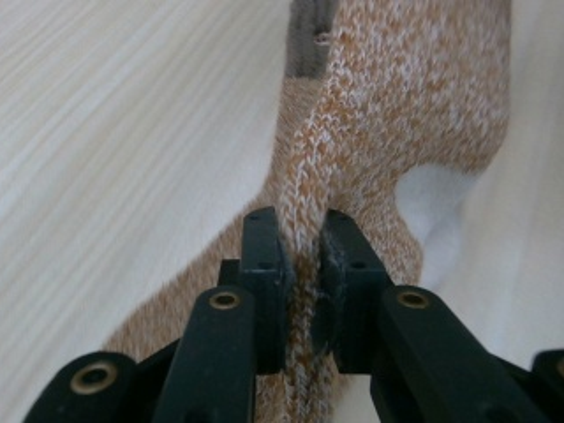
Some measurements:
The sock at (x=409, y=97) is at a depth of 0.10 m.
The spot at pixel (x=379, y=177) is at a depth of 0.11 m.
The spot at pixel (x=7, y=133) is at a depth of 0.21 m.
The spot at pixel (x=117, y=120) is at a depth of 0.22 m.
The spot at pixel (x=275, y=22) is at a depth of 0.27 m.
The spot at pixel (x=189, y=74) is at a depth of 0.24 m.
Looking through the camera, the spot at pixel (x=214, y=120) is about 0.23 m away.
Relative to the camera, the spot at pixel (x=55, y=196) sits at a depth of 0.20 m.
